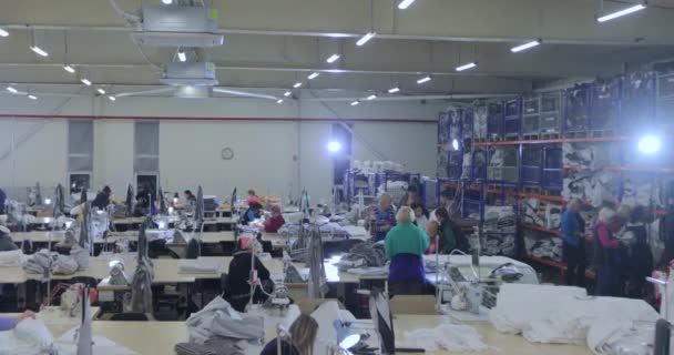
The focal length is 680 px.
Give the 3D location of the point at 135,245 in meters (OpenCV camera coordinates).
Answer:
(-2.91, 0.99, 9.87)

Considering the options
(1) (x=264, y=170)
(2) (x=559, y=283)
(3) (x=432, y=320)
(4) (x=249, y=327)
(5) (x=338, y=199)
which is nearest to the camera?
(4) (x=249, y=327)

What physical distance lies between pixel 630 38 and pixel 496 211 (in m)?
4.20

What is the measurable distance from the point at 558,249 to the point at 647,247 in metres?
3.13

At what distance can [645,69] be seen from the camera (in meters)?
15.1

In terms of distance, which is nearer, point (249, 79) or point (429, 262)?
point (429, 262)

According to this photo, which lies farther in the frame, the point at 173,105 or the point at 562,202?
the point at 173,105

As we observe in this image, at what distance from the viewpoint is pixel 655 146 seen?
962cm

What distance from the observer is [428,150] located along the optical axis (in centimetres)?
2161

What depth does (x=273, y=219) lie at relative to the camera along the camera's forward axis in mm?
11539

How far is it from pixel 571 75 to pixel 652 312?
486 inches

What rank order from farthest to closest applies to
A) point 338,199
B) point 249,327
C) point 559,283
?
point 338,199, point 559,283, point 249,327

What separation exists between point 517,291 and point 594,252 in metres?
4.59

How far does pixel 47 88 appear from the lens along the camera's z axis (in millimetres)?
19641

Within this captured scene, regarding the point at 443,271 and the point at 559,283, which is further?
the point at 559,283

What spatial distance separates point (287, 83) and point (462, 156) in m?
5.22

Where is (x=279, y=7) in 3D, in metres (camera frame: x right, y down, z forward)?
(-0.90, -2.68, 10.71)

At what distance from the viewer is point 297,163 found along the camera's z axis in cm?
2092

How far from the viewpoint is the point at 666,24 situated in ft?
38.1

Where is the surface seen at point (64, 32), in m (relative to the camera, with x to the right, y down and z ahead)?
(-5.62, -2.99, 14.08)

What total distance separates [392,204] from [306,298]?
26.9 feet

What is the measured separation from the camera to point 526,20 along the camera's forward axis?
11227 millimetres

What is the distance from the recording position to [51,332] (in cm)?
471
